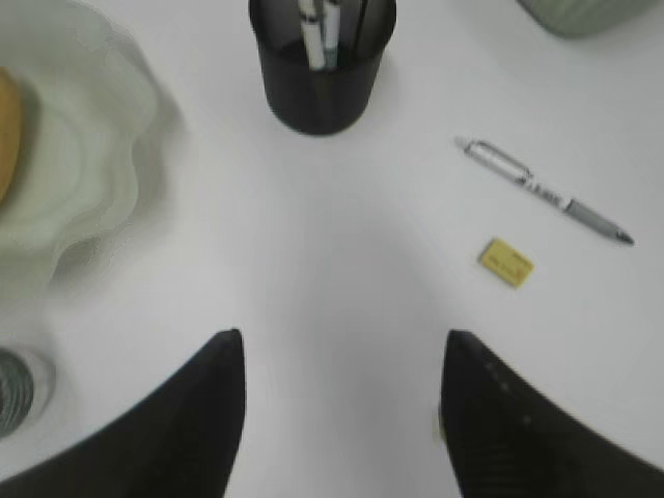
**how far forward along the tool axis is the pen near (478,149) relative to the finger tips
Give it in cm. Just the number.**
26.7

**Estimate the straight-line distance from the gripper tips to the yellow eraser near (501,258). Give it in cm. Just the number.**
25.9

**Do we move right or left to line up with the pen near (478,149)?**
right

